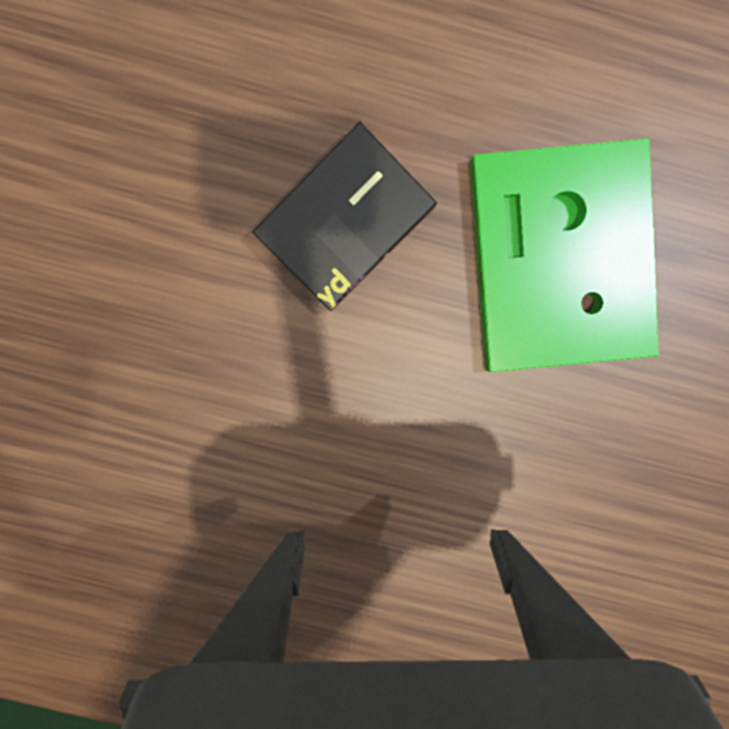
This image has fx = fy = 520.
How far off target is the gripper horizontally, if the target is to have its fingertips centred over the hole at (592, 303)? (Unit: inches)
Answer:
4.3 inches
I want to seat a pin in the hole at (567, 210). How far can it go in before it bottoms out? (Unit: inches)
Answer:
0.3 inches
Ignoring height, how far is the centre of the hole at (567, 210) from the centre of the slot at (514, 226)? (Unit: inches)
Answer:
0.8 inches
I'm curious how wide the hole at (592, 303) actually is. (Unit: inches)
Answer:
0.4 inches
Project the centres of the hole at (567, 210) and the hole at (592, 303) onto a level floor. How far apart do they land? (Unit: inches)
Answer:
1.4 inches
